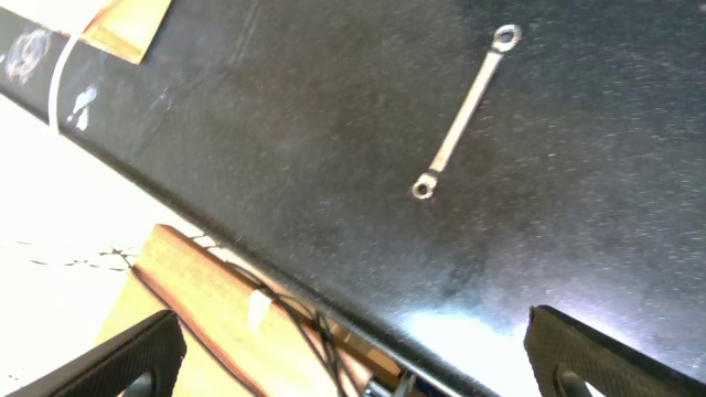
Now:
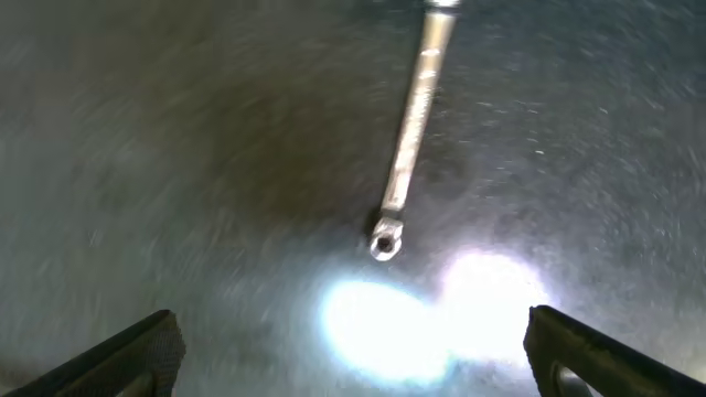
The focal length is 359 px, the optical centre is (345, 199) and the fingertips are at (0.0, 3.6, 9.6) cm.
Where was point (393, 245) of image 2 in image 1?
[427, 190]
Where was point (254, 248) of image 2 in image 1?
[344, 179]
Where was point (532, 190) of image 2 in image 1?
[539, 180]
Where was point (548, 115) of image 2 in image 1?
[564, 130]
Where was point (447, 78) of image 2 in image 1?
[494, 96]
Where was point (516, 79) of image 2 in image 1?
[544, 103]
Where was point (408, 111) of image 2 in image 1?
[460, 111]
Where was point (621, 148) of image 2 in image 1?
[619, 163]
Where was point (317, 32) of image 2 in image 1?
[417, 57]
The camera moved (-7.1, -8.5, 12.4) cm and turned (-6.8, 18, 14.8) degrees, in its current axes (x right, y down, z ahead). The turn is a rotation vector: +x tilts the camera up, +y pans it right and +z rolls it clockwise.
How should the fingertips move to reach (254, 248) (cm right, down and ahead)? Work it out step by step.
Match in image 1: (344, 179)
Lens distortion: small
With the camera's turn undone = (344, 179) rotated by (6.8, -18, -14.8) degrees = (216, 150)
Shift in y = 150 - 248 = -98 px
Pixels from centre = 150 - 199 = -49 px
Depth = (focal length * move down - pixels from centre * move ahead) / shift = (359 * (-8.5) - (-49) * 12.4) / (-98) = (-3051.5 - (-607.6)) / (-98) = -2443.9 / (-98) = 24.9 cm
Right of the camera = (x - centre x) * depth / focal length = (254 - 345) * 24.9 / 359 = -6.3 cm
Down from the camera = (y - centre y) * depth / focal length = (248 - 199) * 24.9 / 359 = 3.4 cm
From the fingertips = (right, down, depth) - fingertips = (-6.3, 3.4, 24.9) - (0.0, 3.6, 9.6) = (-6.3, -0.2, 15.3) cm
Between the fingers? no
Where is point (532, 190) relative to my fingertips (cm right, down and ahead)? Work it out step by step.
Match in image 1: (539, 180)
Lens distortion: small
With the camera's turn undone = (539, 180) rotated by (6.8, -18, -14.8) degrees = (399, 110)
Shift in x = 399 - 532 = -133 px
Pixels from centre = 399 - 345 = 54 px
Depth = (focal length * move right - pixels from centre * move ahead) / shift = (359 * (-7.1) - 54 * 12.4) / (-133) = (-2548.9 - 669.6) / (-133) = -3218.5 / (-133) = 24.2 cm
Right of the camera = (x - centre x) * depth / focal length = (532 - 345) * 24.2 / 359 = 12.6 cm
Down from the camera = (y - centre y) * depth / focal length = (190 - 199) * 24.2 / 359 = -0.6 cm
From the fingertips = (right, down, depth) - fingertips = (12.6, -0.6, 24.2) - (0.0, 3.6, 9.6) = (12.6, -4.2, 14.6) cm
Between the fingers? no
